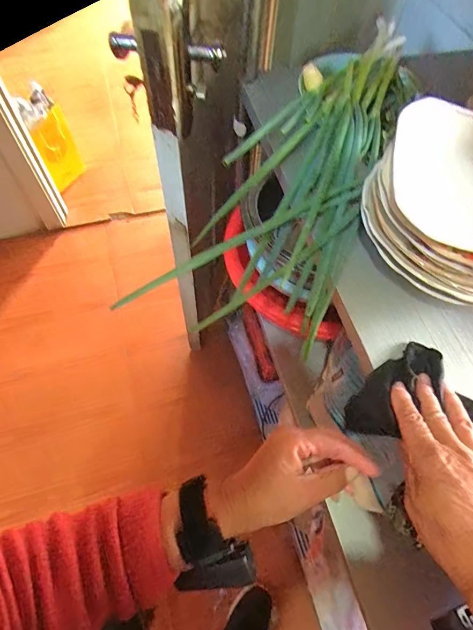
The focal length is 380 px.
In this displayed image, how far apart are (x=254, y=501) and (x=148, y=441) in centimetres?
95.5

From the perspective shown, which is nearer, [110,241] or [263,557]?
[263,557]

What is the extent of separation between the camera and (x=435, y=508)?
27.0cm

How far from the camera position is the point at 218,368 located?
1236 mm

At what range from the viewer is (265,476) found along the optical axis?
1.018ft

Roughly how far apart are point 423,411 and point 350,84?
449 millimetres

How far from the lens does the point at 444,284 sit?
1.225 feet

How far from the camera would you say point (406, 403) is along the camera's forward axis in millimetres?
339

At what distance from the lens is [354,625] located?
0.85 meters

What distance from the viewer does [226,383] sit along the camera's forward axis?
1.22 meters

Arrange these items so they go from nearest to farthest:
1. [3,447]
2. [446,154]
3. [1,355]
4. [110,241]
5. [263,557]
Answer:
[446,154] → [263,557] → [3,447] → [1,355] → [110,241]

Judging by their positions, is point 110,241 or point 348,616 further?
point 110,241

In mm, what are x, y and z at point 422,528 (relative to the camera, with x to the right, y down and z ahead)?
(136, 157, 276)

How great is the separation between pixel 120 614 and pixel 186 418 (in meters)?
0.92

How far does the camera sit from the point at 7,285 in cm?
137.6

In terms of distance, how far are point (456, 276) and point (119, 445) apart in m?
1.10

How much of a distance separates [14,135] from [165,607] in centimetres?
165.8

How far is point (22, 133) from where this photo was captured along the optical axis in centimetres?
145.5

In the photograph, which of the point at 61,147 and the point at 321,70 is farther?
the point at 61,147

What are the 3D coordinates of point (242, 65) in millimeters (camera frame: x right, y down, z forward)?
(8, -360, 541)

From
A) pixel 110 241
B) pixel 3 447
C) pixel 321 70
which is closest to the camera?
pixel 321 70

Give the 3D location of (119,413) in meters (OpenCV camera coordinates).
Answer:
(-0.380, 0.321, 1.217)

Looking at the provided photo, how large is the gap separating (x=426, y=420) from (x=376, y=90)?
457 mm
